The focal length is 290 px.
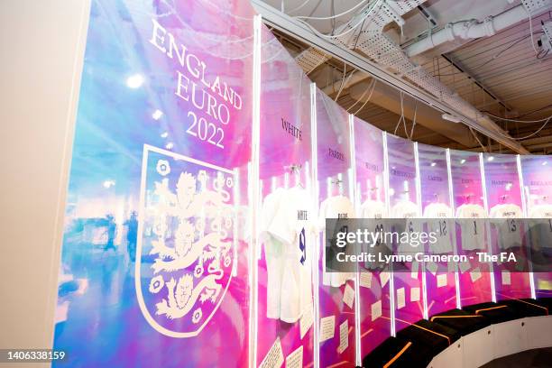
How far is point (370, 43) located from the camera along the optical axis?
104 inches

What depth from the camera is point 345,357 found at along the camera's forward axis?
263 centimetres

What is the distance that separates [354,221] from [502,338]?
11.0 ft

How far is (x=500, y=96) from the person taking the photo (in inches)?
206

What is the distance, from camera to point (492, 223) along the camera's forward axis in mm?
4875

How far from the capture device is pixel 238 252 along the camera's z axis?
1.40 meters

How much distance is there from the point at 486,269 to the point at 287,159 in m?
4.78

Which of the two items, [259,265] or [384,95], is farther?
[384,95]

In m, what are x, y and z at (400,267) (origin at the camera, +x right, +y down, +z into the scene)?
(1.60, 1.07, 3.65)

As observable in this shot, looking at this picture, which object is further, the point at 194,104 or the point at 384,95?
the point at 384,95

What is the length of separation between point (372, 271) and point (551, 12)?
3339 mm

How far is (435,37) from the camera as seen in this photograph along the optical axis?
9.59ft

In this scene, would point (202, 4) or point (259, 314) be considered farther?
point (259, 314)

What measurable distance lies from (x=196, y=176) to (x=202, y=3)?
2.50 feet

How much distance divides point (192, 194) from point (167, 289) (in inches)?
14.0

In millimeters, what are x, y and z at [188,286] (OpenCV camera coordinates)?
(-329, 387, 1080)

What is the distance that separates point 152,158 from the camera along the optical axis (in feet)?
3.20

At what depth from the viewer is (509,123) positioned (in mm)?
6355

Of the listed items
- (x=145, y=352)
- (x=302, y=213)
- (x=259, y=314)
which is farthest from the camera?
(x=302, y=213)

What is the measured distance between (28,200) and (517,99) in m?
7.10

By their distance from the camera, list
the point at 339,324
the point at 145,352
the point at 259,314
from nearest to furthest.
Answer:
the point at 145,352 < the point at 259,314 < the point at 339,324

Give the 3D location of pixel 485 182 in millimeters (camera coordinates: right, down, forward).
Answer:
(3626, -23, 4945)

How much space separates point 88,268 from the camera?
77cm
